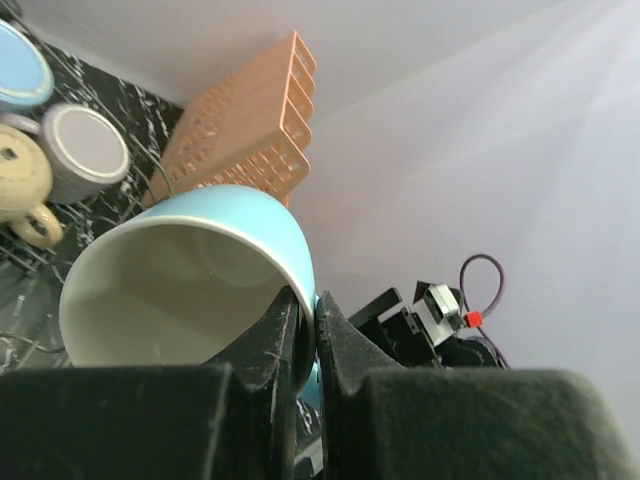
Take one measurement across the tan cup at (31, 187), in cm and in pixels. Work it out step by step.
Physical size ≈ 11.1 cm
Edges: (31, 140), (31, 243)
Size in the image = 243 - 140 = 103 px
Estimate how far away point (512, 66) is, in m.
0.828
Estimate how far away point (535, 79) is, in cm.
80.2
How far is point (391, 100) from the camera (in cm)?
95.3
